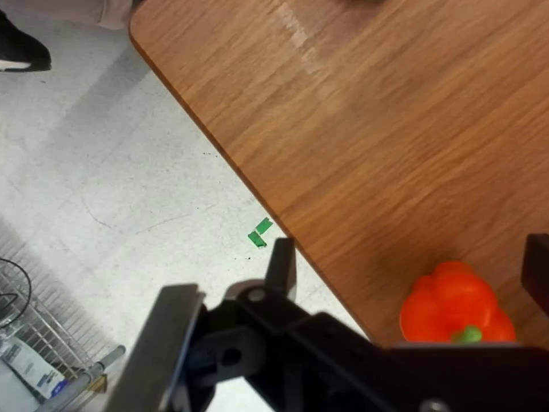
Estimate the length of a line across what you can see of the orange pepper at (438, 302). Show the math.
Real size: about 4.4 cm
Endpoints: (403, 302), (498, 302)
Apparent size = 498 - 403 = 95 px
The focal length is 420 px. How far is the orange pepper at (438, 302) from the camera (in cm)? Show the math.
Depth = focal length * real size / apparent size = 420 * 4.4 / 95 = 19.5 cm
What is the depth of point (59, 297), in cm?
114.7
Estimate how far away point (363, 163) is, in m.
0.237
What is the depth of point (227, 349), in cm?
11.1
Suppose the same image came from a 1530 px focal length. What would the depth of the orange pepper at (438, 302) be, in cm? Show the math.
Depth = focal length * real size / apparent size = 1530 * 4.4 / 95 = 70.9 cm
